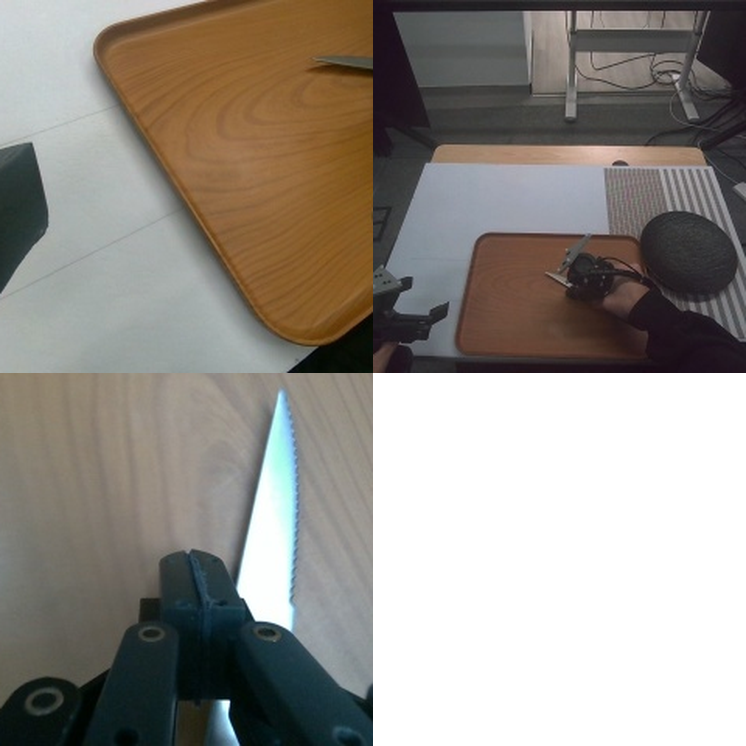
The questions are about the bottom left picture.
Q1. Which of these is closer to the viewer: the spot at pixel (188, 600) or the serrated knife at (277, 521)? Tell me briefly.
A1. Going with the spot at pixel (188, 600).

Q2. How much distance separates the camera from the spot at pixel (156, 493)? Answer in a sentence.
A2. The camera is 4.9 inches from the spot at pixel (156, 493).

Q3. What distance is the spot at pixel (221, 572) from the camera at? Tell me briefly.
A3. Roughly 3.5 inches from the viewpoint.

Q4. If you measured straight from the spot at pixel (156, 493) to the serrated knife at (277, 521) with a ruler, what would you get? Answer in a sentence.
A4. I'd say 1.7 inches.

